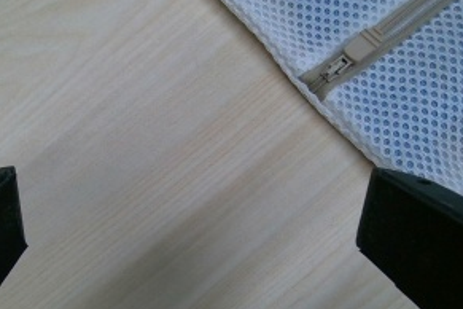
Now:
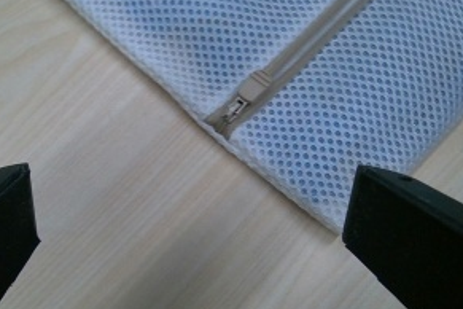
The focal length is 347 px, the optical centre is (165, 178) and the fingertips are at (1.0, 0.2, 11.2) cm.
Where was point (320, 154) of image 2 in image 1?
[422, 125]
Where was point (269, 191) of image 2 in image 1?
[357, 159]
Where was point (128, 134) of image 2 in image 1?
[215, 82]
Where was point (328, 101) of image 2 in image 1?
[439, 70]
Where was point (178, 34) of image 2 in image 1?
out of view
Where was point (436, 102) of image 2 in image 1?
out of view
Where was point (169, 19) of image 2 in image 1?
out of view
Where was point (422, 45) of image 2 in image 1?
out of view
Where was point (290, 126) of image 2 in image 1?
[392, 93]
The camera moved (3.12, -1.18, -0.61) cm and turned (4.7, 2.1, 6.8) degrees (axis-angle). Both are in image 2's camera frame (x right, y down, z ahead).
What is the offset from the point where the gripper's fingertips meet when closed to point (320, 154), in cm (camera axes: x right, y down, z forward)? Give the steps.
Same point in image 1: (422, 125)
Lens distortion: small
With the camera's turn undone = (422, 125) rotated by (-4.7, -2.1, -6.8) degrees = (394, 127)
Shift in x = 394 − 320 = 74 px
Pixels from centre = 394 − 165 = 229 px
Depth = (focal length × move right − pixels from centre × move ahead) / shift = (347 × 3.12 − 229 × (-0.61)) / 74 = (1082.64 − (-139.69)) / 74 = 1222.33 / 74 = 16.5 cm
Right of the camera = (x − centre x) × depth / focal length = (320 − 165) × 16.5 / 347 = 7.4 cm
Down from the camera = (y − centre y) × depth / focal length = (154 − 178) × 16.5 / 347 = -1.1 cm
From the fingertips = (right, down, depth) − fingertips = (7.4, -1.1, 16.5) − (1.0, 0.2, 11.2) = (6.4, -1.3, 5.3) cm
Between the fingers? no
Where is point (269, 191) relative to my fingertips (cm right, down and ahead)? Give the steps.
Same point in image 1: (357, 159)
Lens distortion: small
With the camera's turn undone = (357, 159) rotated by (-4.7, -2.1, -6.8) degrees = (338, 166)
Shift in x = 338 − 269 = 69 px
Pixels from centre = 338 − 165 = 173 px
Depth = (focal length × move right − pixels from centre × move ahead) / shift = (347 × 3.12 − 173 × (-0.61)) / 69 = (1082.64 − (-105.53)) / 69 = 1188.17 / 69 = 17.2 cm
Right of the camera = (x − centre x) × depth / focal length = (269 − 165) × 17.2 / 347 = 5.2 cm
Down from the camera = (y − centre y) × depth / focal length = (191 − 178) × 17.2 / 347 = 0.6 cm
From the fingertips = (right, down, depth) − fingertips = (5.2, 0.6, 17.2) − (1.0, 0.2, 11.2) = (4.2, 0.4, 6.0) cm
Between the fingers? no
